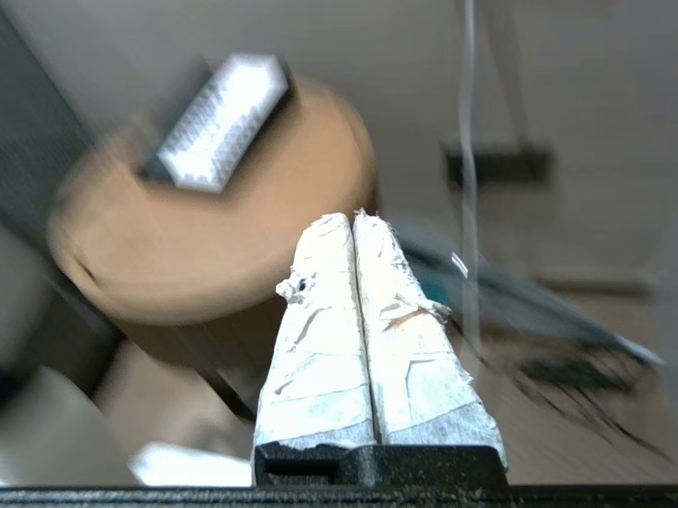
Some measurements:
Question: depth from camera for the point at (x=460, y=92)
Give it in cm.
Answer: Its depth is about 70.0 cm.

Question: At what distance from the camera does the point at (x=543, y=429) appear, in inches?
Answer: 34.2 in, roughly.

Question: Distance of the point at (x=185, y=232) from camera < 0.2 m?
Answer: no

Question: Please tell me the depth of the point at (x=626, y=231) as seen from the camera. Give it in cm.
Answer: 84.7 cm.

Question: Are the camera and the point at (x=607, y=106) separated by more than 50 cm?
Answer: yes

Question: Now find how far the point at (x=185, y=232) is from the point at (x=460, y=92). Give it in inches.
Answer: Just about 18.0 in.

